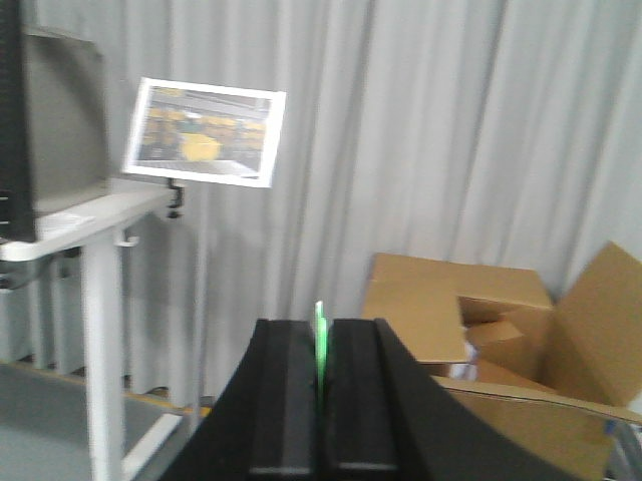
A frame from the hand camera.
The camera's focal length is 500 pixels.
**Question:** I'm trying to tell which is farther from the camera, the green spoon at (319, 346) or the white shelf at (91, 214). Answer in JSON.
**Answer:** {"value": "white shelf"}

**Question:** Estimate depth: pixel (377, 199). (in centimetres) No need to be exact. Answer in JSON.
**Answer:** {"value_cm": 146}

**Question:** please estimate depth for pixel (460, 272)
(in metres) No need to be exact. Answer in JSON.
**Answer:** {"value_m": 1.42}

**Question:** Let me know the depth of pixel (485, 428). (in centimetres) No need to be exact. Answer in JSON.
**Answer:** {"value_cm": 7}

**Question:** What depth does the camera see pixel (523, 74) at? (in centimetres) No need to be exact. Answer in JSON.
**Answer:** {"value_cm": 131}

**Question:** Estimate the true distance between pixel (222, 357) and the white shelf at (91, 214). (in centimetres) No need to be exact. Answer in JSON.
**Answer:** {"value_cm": 78}

